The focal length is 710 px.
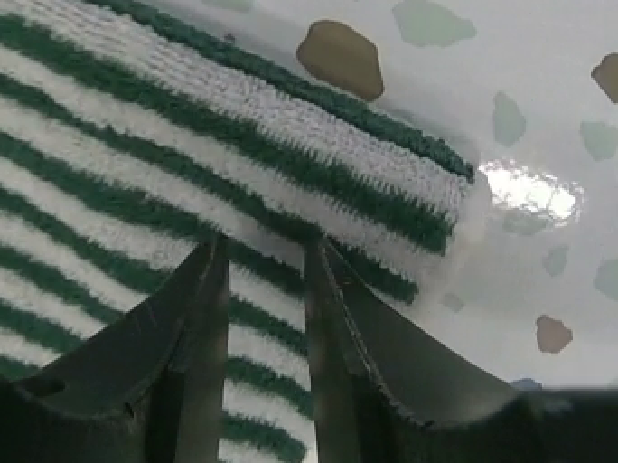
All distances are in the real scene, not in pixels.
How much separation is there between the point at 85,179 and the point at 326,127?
59 millimetres

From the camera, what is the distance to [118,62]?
0.153 metres

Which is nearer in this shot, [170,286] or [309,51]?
[170,286]

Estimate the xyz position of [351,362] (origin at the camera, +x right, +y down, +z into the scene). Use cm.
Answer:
(0.5, 1.5, 8.6)

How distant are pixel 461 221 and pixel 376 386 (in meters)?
0.095

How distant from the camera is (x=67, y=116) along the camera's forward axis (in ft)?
0.526

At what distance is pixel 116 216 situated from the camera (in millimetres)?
170

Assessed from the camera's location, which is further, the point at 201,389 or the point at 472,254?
the point at 472,254

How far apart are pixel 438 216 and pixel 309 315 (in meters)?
0.036

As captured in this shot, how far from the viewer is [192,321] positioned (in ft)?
0.330

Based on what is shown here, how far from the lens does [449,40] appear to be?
5.86 inches

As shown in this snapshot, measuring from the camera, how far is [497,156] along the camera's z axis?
0.160 metres

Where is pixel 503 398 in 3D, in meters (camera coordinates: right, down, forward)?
(0.020, 0.017, 0.074)

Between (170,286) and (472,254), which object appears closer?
(170,286)

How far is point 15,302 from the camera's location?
185mm

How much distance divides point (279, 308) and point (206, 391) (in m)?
0.058

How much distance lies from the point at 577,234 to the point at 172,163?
0.094 m

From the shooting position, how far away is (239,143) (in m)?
0.159

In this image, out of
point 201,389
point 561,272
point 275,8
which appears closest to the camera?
point 201,389

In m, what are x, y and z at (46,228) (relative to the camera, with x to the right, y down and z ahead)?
(-0.066, -0.001, 0.174)

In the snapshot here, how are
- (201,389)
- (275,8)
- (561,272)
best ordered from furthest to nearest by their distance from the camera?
(561,272) > (275,8) > (201,389)

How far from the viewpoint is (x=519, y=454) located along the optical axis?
0.039 meters

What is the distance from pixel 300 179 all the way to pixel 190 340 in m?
0.071
